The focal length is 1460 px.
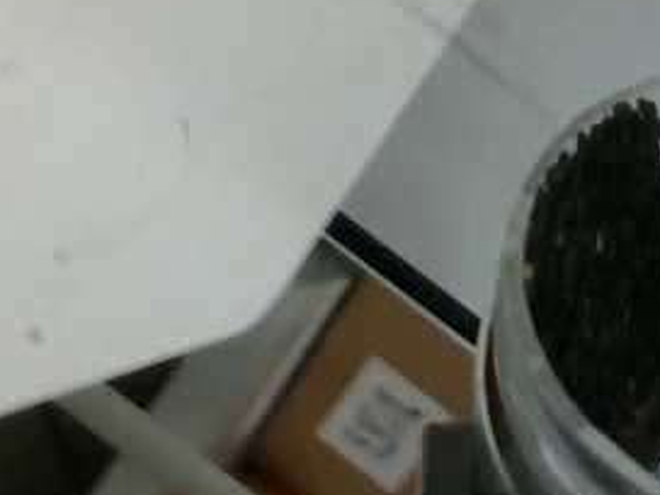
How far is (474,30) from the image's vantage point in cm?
119.7

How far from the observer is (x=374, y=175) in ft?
4.084

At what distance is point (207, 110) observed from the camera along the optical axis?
600 mm

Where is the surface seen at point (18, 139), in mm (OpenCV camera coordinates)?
(-99, -34, 486)

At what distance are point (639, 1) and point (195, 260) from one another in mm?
573

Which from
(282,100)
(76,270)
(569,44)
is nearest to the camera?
(76,270)

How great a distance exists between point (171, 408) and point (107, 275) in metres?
0.686

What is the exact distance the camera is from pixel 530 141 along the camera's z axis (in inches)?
47.17

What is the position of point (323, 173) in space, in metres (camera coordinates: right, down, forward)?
(-0.003, -0.039, 0.783)

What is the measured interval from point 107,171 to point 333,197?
276 mm

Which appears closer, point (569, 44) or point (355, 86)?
point (355, 86)

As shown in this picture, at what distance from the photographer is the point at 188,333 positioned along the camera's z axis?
0.762 m

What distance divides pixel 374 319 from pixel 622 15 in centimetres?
39.2

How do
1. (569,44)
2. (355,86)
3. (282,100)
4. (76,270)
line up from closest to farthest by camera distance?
1. (76,270)
2. (282,100)
3. (355,86)
4. (569,44)

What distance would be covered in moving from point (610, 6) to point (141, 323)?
596 millimetres

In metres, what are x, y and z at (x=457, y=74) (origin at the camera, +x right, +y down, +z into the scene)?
(0.105, -0.143, 1.208)

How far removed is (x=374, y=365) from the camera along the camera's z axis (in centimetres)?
139.3

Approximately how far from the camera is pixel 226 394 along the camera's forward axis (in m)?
1.285

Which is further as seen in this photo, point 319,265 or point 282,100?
point 319,265

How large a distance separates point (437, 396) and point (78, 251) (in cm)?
82.3

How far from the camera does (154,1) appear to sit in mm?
503

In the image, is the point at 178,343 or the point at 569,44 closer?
the point at 178,343

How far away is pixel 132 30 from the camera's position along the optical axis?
504 mm
